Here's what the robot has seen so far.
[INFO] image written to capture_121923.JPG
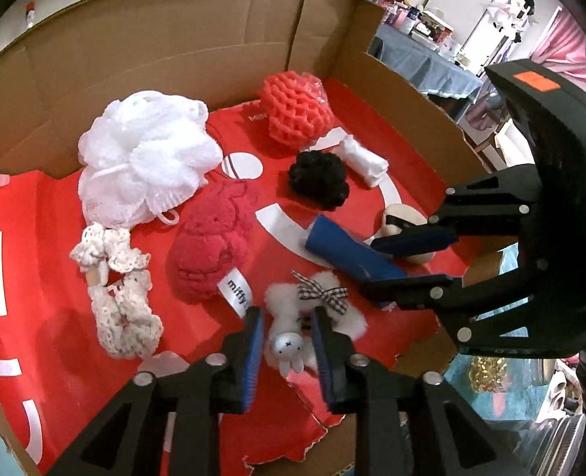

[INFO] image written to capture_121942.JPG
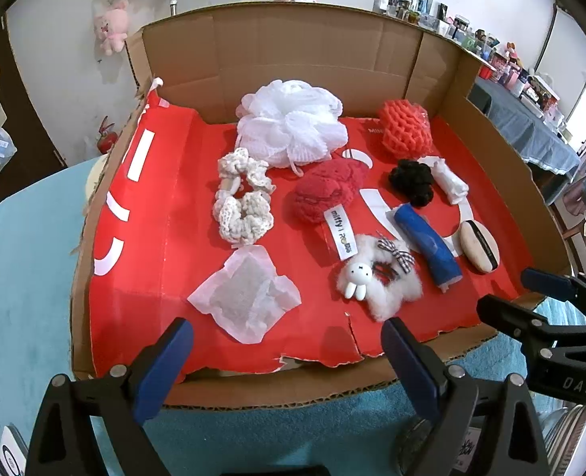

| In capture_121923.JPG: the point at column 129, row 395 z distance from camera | 0.052 meters |
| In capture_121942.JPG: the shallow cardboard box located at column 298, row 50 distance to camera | 0.189 meters |
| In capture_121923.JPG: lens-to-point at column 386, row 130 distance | 0.223 meters |
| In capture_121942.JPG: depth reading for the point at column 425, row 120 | 0.211 meters |
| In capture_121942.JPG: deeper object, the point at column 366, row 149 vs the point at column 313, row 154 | the point at column 366, row 149 |
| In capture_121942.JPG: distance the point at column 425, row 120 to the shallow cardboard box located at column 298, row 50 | 0.147 meters |
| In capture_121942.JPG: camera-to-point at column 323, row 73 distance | 0.216 meters |
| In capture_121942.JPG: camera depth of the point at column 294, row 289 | 0.151 meters |
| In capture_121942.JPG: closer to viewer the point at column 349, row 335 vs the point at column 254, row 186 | the point at column 349, row 335 |
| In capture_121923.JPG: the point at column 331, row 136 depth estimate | 0.224 meters |
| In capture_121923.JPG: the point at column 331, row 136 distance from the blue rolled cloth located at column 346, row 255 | 0.133 meters |
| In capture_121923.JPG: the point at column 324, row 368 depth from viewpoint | 0.078 meters |
